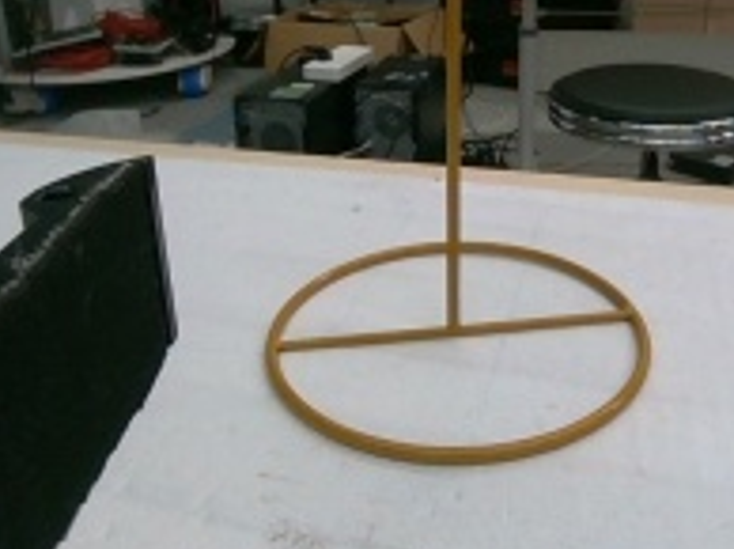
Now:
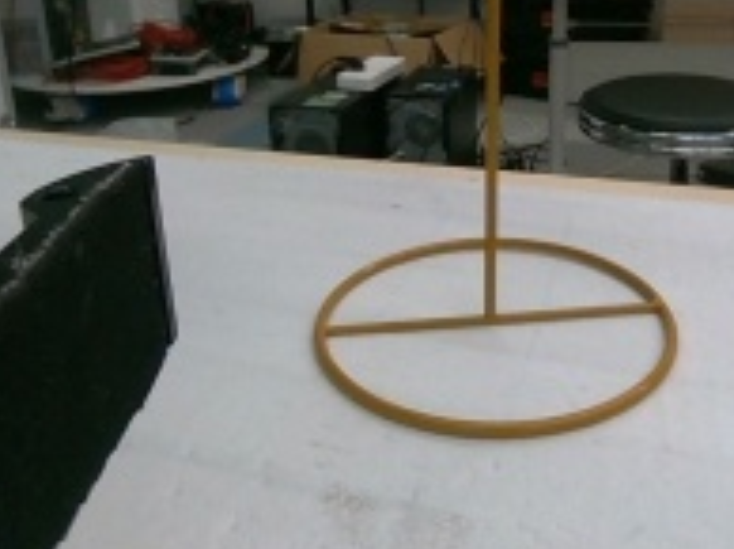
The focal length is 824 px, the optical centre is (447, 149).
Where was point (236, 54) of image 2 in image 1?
[202, 44]
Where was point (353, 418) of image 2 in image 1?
[305, 444]
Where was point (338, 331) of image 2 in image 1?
[291, 346]
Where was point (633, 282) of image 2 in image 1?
[604, 288]
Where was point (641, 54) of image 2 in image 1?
[611, 43]
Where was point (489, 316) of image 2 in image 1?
[453, 327]
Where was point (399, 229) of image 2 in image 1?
[359, 232]
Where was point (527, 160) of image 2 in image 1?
[497, 150]
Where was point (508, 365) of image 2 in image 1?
[473, 381]
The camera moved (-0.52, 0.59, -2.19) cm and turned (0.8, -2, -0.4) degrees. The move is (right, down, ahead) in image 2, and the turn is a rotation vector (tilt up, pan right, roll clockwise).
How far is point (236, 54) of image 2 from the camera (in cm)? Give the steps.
Same point in image 1: (202, 44)
Lens distortion: small
With the camera's turn undone = (202, 44) rotated by (-0.8, 2, 0.4) degrees = (234, 55)
Disparity in x = 234 - 236 = -2 px, too small to triangulate
Depth ≈ 316.3 cm
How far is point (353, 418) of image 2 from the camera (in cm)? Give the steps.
Same point in image 1: (305, 444)
Lens distortion: small
With the camera's turn undone = (305, 444) rotated by (-0.8, 2, 0.4) degrees = (332, 454)
Disparity in y = 454 - 418 = 36 px
Pixels from centre = 454 - 149 = 305 px
Depth = (focal length * move down - pixels from centre * move ahead) / disparity = (824 * 0.59 - 305 * (-2.19)) / 36 = (486.16 - (-667.95)) / 36 = 1154.11 / 36 = 32.1 cm
